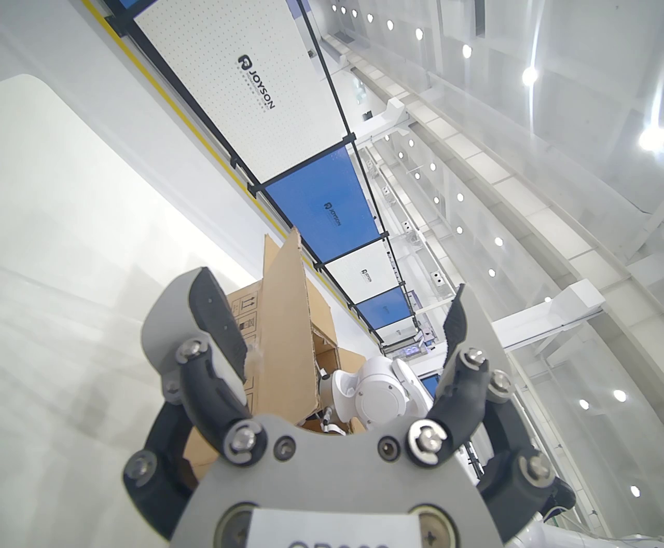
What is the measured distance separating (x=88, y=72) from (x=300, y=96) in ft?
4.538

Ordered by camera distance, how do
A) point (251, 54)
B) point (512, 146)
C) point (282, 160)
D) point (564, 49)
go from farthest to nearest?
point (512, 146) → point (564, 49) → point (282, 160) → point (251, 54)

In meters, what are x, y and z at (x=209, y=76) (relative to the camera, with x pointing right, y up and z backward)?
(-0.970, 1.479, -1.765)

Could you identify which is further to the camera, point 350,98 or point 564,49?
point 350,98

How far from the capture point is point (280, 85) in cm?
191.6

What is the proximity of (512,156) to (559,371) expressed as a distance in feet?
22.753

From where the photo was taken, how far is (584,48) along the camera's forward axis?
4560 millimetres

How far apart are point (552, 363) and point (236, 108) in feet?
34.235

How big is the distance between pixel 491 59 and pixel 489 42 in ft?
1.525

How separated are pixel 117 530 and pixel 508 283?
1028.6cm

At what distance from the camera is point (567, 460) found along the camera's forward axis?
633.1 cm

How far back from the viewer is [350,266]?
3754mm

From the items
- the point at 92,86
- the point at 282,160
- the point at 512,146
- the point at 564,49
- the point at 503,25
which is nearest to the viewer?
the point at 92,86

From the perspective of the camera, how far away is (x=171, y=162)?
59.24 inches

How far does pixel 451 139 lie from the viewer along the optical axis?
8835 mm

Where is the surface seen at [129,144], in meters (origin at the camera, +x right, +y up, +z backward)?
(-1.088, 0.675, -1.223)

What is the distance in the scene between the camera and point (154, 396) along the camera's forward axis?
1.039 ft

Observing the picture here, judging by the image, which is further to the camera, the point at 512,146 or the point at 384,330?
the point at 512,146

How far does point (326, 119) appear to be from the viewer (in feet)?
7.146

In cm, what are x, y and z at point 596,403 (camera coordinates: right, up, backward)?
(726.5, -365.8, -631.1)

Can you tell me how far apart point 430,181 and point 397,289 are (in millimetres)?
7348

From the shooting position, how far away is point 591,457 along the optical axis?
6.161 meters
